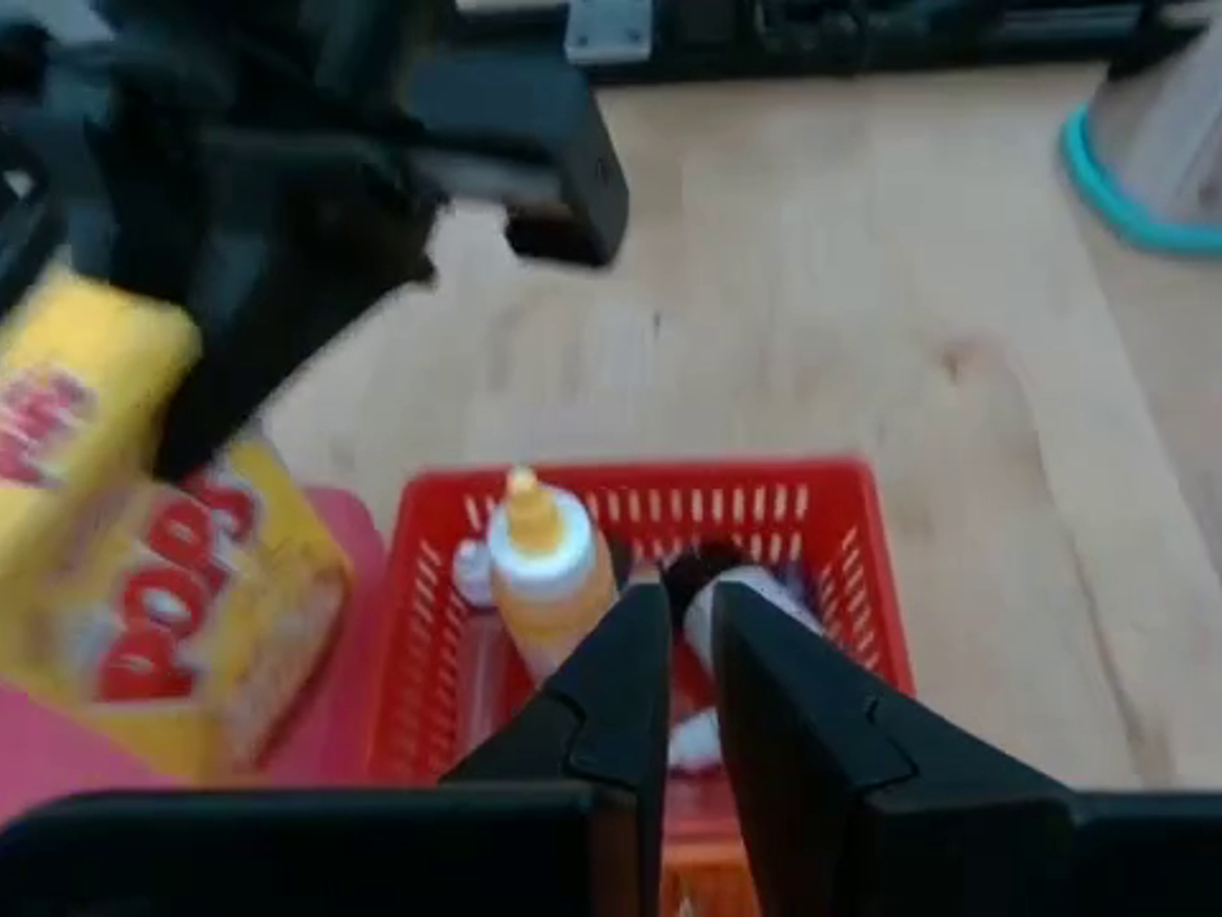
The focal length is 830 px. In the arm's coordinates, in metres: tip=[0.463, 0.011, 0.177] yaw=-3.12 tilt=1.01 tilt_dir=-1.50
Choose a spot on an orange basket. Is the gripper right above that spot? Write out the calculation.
Orange basket: pixel (793, 510)
Where the gripper would land: (687, 837)
Error right in the picture ≈ 0.041 m
Error up in the picture ≈ 0.105 m
Picture right, in the arm's axes = (cos(yaw), sin(yaw)) = (cos(-3.12), sin(-3.12)) = (-1.000, -0.022)
Picture up, in the arm's axes = (-sin(yaw), cos(yaw)) = (0.022, -1.000)
Move = error right · picture right + error up · picture up = 0.041 · (-1.000, -0.022) + 0.105 · (0.022, -1.000) = (-0.039, -0.106) m
Target = tip + move = (0.463, 0.011) + (-0.039, -0.106) = (0.424, -0.095) m
Length of the move = √((-0.039)² + (-0.106)²) = 0.113 m
Lined up (within 0.02 m)? 0.113 ≥ 0.02, so no
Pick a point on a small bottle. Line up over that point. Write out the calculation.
Small bottle: pixel (543, 543)
Where the gripper would land: (687, 837)
Error right in the picture ≈ -0.032 m
Error up in the picture ≈ 0.056 m
Picture right, in the arm's axes = (cos(yaw), sin(yaw)) = (cos(-3.12), sin(-3.12)) = (-1.000, -0.022)
Picture up, in the arm's axes = (-sin(yaw), cos(yaw)) = (0.022, -1.000)
Move = error right · picture right + error up · picture up = -0.032 · (-1.000, -0.022) + 0.056 · (0.022, -1.000) = (0.033, -0.055) m
Target = tip + move = (0.463, 0.011) + (0.033, -0.055) = (0.496, -0.044) m
Length of the move = √(0.033² + (-0.055)²) = 0.064 m
Lined up before moving (within 0.02 m)? 0.064 ≥ 0.02, so no
